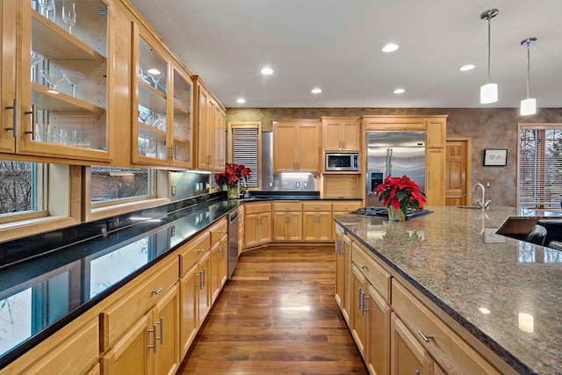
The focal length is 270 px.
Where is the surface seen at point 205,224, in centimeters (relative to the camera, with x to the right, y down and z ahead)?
(-62, 30, 221)

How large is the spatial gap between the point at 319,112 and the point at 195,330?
4459mm

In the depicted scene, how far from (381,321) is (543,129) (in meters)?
6.56

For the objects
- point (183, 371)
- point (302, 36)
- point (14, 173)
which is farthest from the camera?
point (302, 36)

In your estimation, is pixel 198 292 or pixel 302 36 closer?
pixel 198 292

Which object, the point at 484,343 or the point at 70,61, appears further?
the point at 70,61

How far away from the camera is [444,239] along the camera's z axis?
63.4 inches

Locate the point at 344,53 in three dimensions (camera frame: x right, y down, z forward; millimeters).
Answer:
(717, -1514, 3018)

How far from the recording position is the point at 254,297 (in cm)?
282

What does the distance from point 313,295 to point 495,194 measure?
4950 mm

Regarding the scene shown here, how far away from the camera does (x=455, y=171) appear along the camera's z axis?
5555 millimetres

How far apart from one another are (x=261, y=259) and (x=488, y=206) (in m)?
3.10

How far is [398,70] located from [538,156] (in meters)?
4.35

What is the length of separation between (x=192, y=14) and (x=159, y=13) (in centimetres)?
28

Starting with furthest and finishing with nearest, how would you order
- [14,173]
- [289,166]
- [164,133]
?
[289,166], [164,133], [14,173]

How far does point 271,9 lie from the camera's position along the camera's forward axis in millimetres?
2225

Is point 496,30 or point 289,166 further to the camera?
point 289,166

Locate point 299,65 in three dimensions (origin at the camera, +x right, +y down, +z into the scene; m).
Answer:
(0.24, -1.52, 3.34)

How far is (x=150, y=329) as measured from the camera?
4.16ft

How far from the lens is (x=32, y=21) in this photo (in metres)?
1.03

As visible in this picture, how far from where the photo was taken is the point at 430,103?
5.01 meters

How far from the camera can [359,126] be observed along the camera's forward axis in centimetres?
514

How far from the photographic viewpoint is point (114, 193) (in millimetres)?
2123
